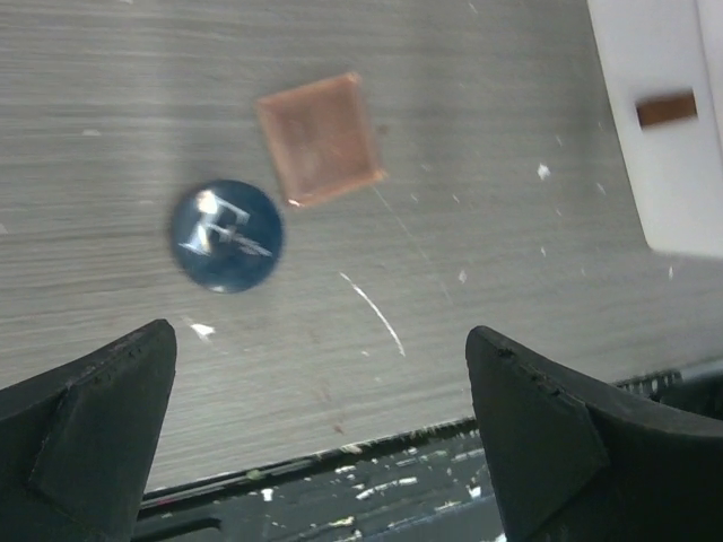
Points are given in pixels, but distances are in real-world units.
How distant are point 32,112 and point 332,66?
17.1cm

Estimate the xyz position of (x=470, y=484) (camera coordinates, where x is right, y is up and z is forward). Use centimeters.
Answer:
(8.8, -17.5, 40.2)

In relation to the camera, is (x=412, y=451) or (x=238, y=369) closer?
(x=238, y=369)

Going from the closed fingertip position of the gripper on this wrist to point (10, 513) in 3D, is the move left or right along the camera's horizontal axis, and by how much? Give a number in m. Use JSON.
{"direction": "left", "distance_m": 0.039}

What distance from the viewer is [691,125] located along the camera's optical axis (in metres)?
0.362

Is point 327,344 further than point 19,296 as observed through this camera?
Yes

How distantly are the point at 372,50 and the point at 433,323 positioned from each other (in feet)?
0.632

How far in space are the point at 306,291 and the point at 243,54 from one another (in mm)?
149

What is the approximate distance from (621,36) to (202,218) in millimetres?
335

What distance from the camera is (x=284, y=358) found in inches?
12.54

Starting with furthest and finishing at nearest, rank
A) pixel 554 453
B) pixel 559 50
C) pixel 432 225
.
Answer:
pixel 559 50
pixel 432 225
pixel 554 453

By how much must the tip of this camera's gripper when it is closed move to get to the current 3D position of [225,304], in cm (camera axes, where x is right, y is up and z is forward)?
(-7.1, -0.2, 14.8)

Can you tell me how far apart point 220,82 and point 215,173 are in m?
0.052

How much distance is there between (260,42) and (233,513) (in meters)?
0.300

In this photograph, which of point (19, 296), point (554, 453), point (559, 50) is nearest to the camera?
point (554, 453)

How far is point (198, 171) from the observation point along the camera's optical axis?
278mm

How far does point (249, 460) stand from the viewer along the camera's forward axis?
318mm

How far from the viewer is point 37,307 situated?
0.252m

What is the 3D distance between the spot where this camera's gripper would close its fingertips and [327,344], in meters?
0.184

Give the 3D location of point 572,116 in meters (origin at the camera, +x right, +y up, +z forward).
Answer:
(0.164, 0.120, 0.392)

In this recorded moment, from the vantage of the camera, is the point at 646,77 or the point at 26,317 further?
the point at 646,77

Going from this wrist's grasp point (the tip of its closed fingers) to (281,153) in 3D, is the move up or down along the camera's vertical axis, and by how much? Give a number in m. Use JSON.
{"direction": "up", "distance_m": 0.089}

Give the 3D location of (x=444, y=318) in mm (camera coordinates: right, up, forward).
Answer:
(61, -36, 368)

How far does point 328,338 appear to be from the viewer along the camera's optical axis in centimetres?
33.0

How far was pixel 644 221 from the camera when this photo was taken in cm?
43.6

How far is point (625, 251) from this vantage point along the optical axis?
1.441 ft

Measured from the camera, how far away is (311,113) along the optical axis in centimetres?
29.5
